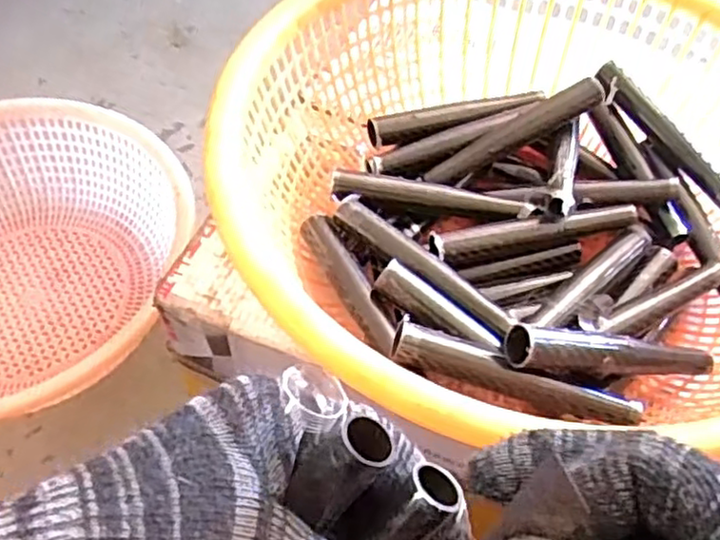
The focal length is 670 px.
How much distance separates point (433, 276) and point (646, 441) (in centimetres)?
25.9

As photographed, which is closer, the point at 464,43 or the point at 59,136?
the point at 464,43

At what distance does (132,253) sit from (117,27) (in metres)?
0.431

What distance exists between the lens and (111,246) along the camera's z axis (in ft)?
2.778

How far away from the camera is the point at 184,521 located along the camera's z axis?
180 mm

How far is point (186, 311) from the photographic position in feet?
1.541

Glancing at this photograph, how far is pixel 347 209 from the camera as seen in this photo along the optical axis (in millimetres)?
458

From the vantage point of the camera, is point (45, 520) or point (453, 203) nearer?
point (45, 520)

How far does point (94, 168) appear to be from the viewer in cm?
84.4

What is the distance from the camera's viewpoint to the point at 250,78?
1.410ft

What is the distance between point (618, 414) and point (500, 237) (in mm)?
139

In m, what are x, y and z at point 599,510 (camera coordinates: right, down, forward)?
(0.065, 0.065, 0.180)

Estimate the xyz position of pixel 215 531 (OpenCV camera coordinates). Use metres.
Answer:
(-0.039, 0.070, 0.182)

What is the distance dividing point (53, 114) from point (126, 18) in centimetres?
33.4

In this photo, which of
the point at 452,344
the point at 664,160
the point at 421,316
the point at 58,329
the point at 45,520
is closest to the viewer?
the point at 45,520

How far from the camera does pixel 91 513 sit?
0.177 meters

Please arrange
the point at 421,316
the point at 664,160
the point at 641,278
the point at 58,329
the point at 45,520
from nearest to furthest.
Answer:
the point at 45,520, the point at 421,316, the point at 641,278, the point at 664,160, the point at 58,329

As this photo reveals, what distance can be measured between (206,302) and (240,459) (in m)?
0.288

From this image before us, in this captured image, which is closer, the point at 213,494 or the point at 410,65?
the point at 213,494

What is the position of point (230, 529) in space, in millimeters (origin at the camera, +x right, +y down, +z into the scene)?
(-35, 70, 183)

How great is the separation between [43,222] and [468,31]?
0.605 metres

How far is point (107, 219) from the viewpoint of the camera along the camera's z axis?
0.865m

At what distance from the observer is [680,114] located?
519 mm
